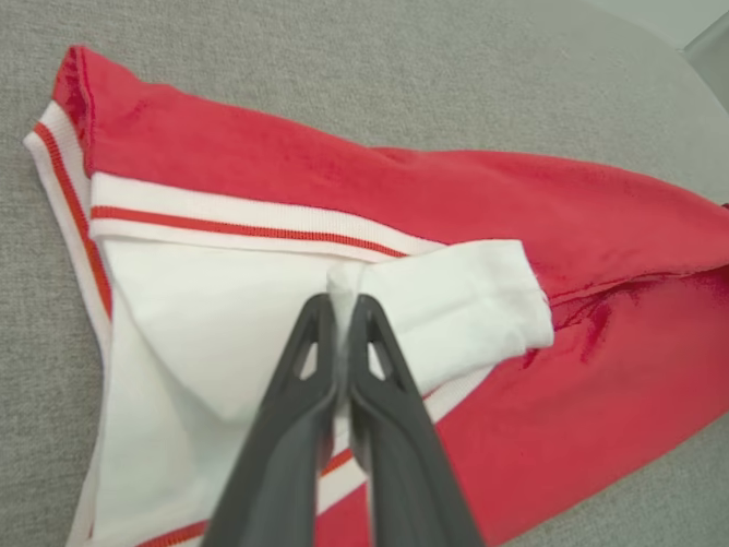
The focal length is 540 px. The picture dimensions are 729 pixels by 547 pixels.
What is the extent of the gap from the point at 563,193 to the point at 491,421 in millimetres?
122

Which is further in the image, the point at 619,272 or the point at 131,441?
the point at 619,272

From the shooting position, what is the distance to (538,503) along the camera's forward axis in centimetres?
19.9

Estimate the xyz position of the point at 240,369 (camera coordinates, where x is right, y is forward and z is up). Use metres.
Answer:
(-0.035, 0.147, -0.027)

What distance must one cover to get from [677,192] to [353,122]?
0.582 ft

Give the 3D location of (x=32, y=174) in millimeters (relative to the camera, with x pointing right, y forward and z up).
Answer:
(-100, 153, 30)

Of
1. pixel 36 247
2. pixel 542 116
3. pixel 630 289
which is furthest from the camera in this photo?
pixel 542 116

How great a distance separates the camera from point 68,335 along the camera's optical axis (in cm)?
14.0

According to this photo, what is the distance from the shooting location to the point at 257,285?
0.16 metres

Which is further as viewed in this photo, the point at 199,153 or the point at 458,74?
the point at 458,74

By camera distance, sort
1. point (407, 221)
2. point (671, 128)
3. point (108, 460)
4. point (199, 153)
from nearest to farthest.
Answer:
point (108, 460) → point (199, 153) → point (407, 221) → point (671, 128)

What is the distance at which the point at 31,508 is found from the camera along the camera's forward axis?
0.399 feet

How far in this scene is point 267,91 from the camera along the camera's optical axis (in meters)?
0.22

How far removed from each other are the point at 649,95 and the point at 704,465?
0.31m

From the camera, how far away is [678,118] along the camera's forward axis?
47.0 centimetres

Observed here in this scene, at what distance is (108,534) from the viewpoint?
11.9 centimetres

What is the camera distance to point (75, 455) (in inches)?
5.15

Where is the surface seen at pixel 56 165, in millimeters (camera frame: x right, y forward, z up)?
(-93, 153, 33)

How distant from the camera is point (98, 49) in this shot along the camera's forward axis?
186mm

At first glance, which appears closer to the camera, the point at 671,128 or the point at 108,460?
the point at 108,460

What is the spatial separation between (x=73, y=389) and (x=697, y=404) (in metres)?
0.29

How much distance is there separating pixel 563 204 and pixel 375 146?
94 millimetres

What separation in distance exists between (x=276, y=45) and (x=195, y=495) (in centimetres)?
18.9
